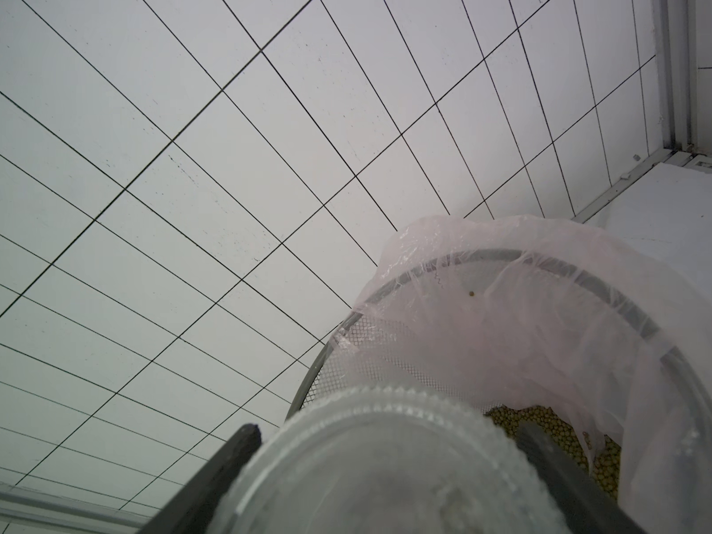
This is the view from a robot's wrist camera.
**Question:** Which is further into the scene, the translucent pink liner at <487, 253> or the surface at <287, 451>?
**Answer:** translucent pink liner at <487, 253>

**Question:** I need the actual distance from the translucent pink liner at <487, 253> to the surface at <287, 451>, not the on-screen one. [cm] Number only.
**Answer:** 15.7

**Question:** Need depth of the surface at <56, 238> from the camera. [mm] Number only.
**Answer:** 381

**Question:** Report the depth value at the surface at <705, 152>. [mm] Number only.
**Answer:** 420

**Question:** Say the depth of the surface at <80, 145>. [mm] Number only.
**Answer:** 344

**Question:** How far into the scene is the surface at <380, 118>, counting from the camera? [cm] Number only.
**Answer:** 37.5

